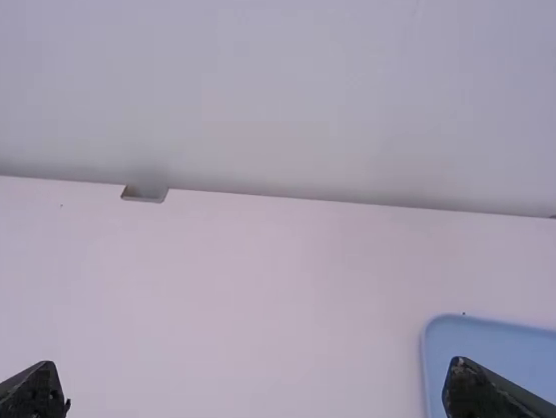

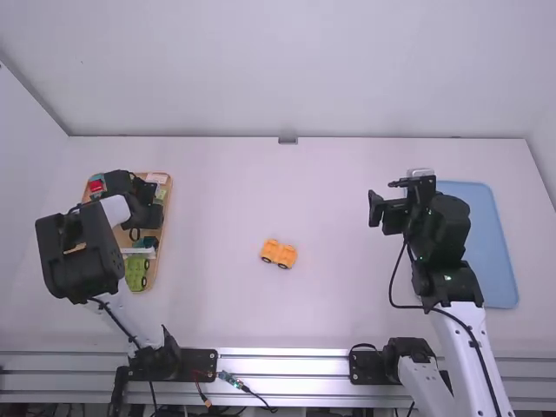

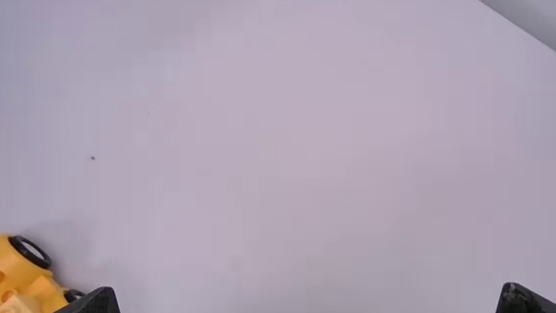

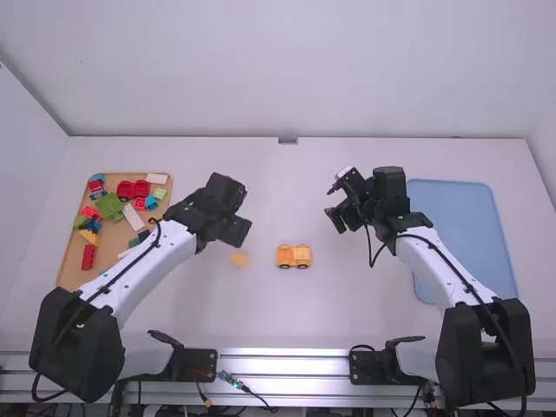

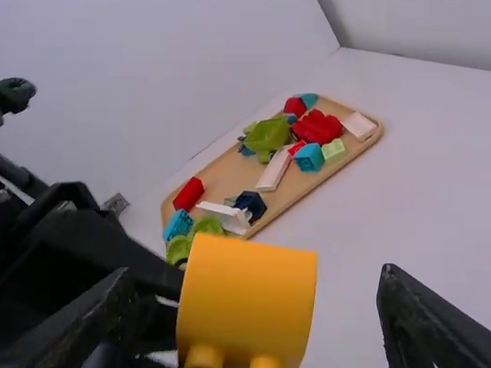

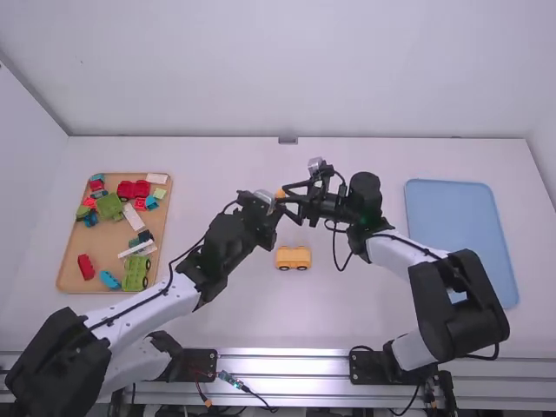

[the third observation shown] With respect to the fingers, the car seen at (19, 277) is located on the left.
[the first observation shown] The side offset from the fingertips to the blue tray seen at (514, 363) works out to 25.6 cm to the right.
